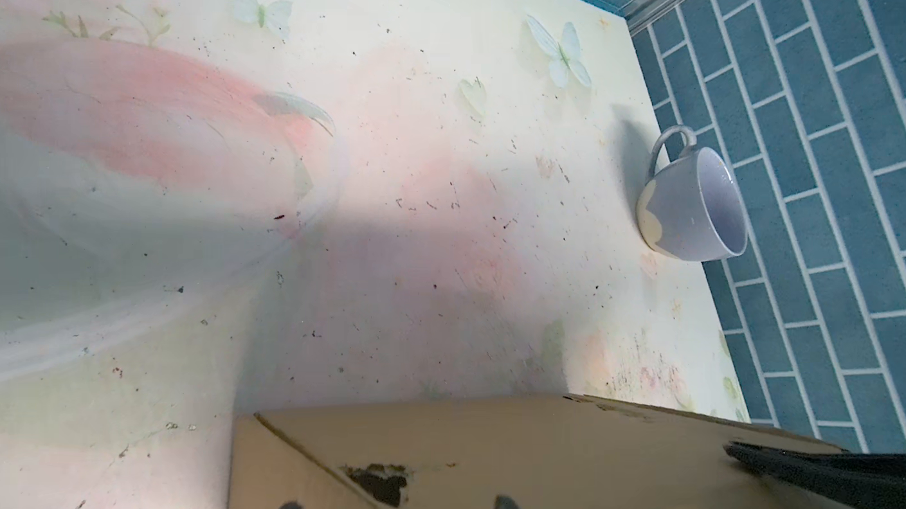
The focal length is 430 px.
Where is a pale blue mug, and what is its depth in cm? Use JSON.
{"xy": [689, 207], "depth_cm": 45.7}
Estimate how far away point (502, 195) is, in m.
0.39
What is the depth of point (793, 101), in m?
0.56
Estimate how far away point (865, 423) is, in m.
0.55
